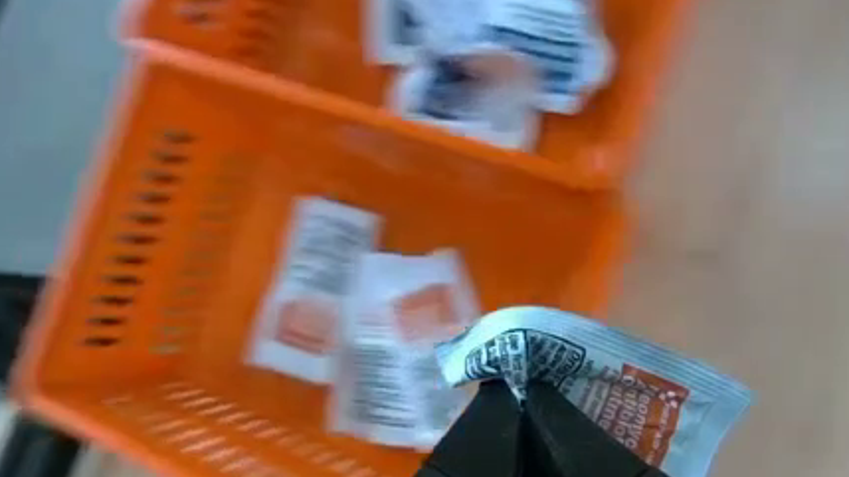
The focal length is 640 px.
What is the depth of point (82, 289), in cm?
19.2
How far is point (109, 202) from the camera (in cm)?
19.0
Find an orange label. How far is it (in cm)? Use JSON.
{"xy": [638, 414], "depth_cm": 11.5}
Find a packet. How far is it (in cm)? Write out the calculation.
Position in the image: (291, 349)
Edge pixels: (286, 373), (340, 205)
Size in pixels = √((340 − 286)² + (373 − 205)²) = 176 px
Physical size ≈ 6.1 cm
Depth = focal length × physical size / size in pixels = 640 × 6.1 / 176 = 22.2 cm
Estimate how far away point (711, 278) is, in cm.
20.0
